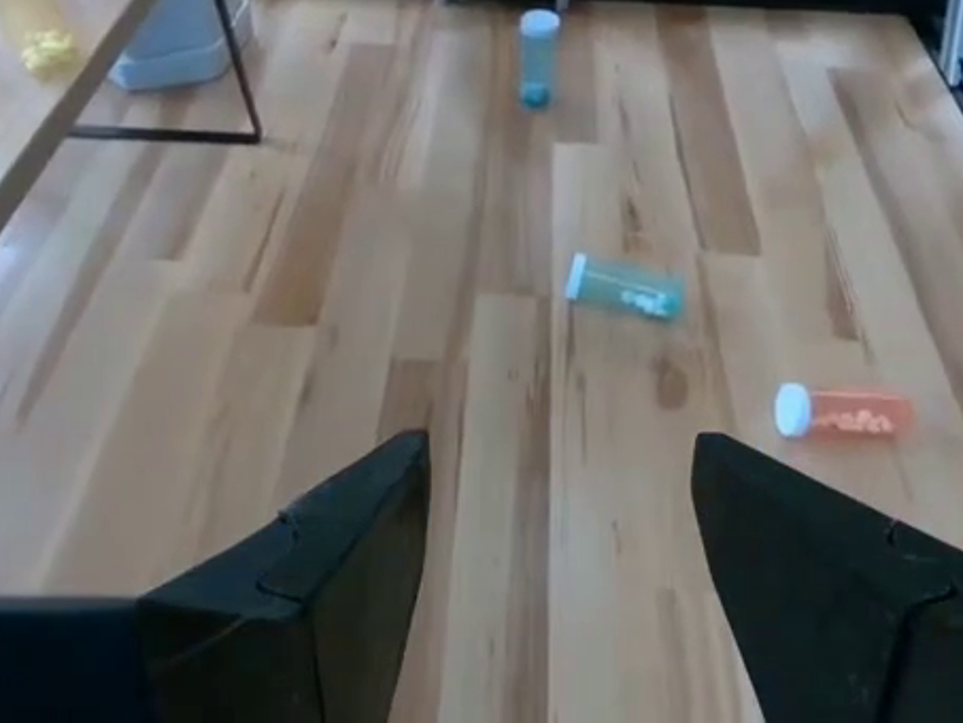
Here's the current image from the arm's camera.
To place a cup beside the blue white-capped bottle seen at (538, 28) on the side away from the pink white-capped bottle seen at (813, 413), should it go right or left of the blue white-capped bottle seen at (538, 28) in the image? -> left
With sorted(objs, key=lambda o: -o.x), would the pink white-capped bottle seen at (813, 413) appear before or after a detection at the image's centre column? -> before
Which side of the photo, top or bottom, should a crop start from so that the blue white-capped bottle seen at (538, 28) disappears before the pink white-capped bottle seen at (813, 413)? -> top
